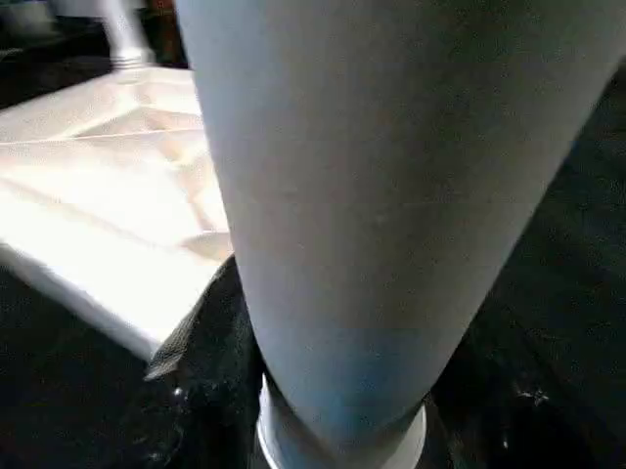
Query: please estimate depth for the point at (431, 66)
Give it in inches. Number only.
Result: 1.4
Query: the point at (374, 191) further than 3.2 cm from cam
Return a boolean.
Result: true
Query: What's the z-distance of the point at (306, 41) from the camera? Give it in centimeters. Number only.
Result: 3.6
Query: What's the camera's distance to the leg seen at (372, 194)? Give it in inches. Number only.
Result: 1.8
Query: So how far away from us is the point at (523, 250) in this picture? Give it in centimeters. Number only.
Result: 27.2
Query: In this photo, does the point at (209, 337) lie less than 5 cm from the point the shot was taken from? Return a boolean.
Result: false
